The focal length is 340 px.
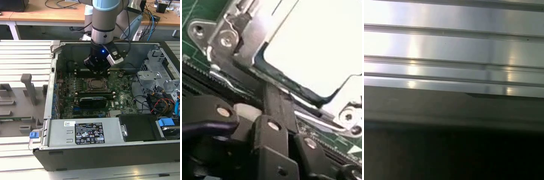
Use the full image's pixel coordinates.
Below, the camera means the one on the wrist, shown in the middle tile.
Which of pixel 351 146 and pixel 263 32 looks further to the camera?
pixel 351 146

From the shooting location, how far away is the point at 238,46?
152 mm

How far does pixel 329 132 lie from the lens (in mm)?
180

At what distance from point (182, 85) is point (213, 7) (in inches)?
1.57

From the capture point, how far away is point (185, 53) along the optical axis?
0.157m

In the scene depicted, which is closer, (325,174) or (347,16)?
(325,174)

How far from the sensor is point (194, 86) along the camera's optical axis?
0.162 meters

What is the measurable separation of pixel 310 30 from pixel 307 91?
3.1cm

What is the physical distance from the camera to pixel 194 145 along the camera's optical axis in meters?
0.104

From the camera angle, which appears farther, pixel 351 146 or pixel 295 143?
pixel 351 146

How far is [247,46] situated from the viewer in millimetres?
151

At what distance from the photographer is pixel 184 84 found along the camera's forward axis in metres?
0.163

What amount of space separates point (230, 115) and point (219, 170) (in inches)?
0.75

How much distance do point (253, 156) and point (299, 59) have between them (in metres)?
0.068

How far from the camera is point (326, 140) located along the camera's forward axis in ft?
0.599

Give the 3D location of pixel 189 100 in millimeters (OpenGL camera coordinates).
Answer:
(-27, -3, -107)

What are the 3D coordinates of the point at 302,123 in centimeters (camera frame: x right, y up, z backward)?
(1.6, -1.8, -17.7)
